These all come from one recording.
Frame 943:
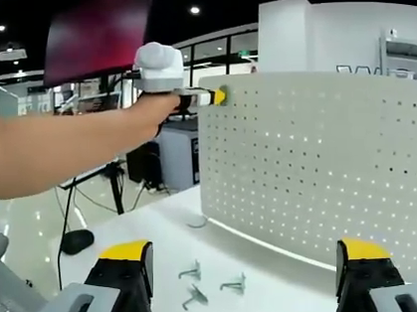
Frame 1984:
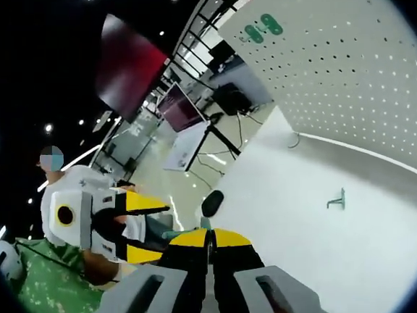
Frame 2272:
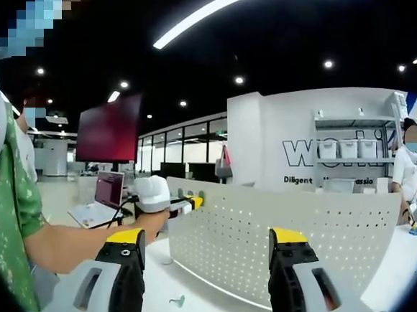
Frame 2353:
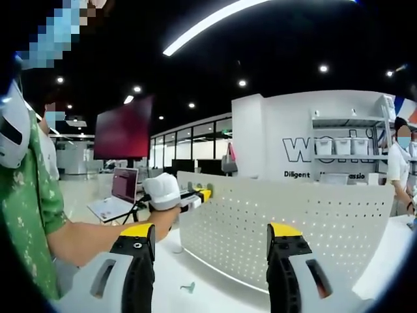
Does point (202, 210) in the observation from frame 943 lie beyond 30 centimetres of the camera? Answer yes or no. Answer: yes
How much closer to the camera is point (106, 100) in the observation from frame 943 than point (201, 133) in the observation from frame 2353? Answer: 388.6 centimetres
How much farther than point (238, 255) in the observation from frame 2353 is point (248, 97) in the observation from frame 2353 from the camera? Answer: 229.4 centimetres
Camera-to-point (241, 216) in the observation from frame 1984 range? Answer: 39.9 centimetres
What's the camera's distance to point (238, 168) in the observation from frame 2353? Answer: 282.0 centimetres
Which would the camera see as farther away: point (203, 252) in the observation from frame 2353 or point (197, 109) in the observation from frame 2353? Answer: point (197, 109) in the observation from frame 2353
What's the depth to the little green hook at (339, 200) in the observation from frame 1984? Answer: 21.8 centimetres
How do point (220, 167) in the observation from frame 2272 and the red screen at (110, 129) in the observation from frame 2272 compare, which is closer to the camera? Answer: the red screen at (110, 129) in the observation from frame 2272
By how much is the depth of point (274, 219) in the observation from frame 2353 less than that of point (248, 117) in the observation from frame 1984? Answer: 206.1 centimetres
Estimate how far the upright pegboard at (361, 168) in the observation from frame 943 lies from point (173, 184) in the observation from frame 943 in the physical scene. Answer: 244.9 centimetres
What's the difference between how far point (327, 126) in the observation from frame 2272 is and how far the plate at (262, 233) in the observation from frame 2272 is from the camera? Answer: 146.9 centimetres
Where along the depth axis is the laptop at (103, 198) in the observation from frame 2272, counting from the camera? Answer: 78.6 centimetres
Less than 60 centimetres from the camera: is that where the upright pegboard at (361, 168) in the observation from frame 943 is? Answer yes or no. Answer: yes
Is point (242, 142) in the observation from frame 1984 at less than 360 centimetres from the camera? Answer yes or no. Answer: yes
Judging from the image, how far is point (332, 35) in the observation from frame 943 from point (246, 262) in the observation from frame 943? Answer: 285.7 centimetres
